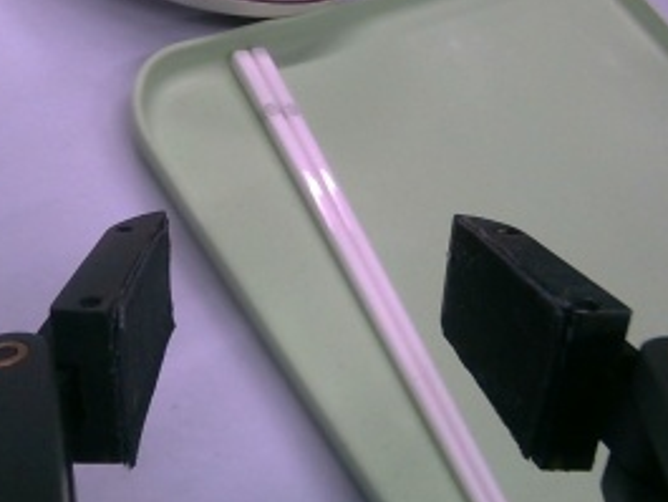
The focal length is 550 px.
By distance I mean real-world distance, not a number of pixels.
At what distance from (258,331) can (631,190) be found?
234mm

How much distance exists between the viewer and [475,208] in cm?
24.9

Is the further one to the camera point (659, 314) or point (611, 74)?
point (611, 74)

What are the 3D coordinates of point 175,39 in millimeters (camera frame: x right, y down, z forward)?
(-63, -85, 211)

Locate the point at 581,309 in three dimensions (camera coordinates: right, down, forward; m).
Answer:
(0.032, 0.008, 0.077)

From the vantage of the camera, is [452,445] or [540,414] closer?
[540,414]

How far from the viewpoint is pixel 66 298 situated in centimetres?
7.1

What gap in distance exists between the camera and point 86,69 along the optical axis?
7.39 inches

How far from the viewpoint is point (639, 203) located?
12.23 inches

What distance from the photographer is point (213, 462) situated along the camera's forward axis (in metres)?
0.154

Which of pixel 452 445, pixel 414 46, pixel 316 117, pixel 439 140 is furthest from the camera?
pixel 414 46

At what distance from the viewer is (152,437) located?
14.9cm

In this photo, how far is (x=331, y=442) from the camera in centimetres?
17.1

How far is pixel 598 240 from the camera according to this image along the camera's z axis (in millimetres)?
280

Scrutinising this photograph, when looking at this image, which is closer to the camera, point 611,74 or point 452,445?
point 452,445

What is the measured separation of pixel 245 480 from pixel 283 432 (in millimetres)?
18

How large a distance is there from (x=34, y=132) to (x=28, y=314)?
63 mm

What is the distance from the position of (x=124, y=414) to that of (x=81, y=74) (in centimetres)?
15.5

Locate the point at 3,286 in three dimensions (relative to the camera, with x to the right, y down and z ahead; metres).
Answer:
(-0.095, 0.010, 0.146)

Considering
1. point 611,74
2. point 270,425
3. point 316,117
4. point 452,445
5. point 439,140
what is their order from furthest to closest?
point 611,74 > point 439,140 > point 316,117 > point 452,445 > point 270,425

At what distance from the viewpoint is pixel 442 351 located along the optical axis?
0.678 feet

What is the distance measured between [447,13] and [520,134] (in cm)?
7.8

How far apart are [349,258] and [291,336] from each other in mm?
40
